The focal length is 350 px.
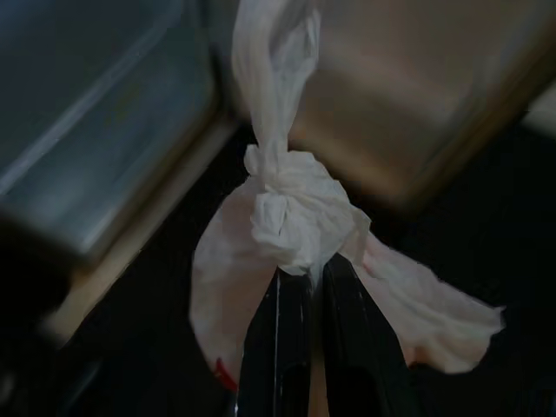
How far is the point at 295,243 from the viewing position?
89 millimetres

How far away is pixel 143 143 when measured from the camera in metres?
0.777

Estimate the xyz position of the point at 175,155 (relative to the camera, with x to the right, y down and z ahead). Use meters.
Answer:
(-0.254, -0.124, 0.876)

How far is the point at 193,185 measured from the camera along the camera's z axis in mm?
904

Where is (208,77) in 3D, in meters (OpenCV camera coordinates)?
(-0.169, -0.306, 0.849)

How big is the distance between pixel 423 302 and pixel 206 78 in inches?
32.73

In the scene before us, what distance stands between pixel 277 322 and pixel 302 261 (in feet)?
0.066

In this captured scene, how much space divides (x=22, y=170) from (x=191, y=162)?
0.439 m

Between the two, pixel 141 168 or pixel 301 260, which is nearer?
pixel 301 260

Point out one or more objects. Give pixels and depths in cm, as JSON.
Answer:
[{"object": "bag", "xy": [287, 218], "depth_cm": 9.4}]

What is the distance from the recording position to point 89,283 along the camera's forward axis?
780 mm

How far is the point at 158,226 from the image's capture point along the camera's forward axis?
85.2 centimetres

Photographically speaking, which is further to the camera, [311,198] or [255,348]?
[311,198]

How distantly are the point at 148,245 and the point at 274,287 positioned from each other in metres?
0.812

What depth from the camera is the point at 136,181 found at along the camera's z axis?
79.0 centimetres

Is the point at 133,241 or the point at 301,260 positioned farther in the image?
the point at 133,241

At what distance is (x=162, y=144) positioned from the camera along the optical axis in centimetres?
82.1

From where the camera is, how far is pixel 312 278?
0.287ft
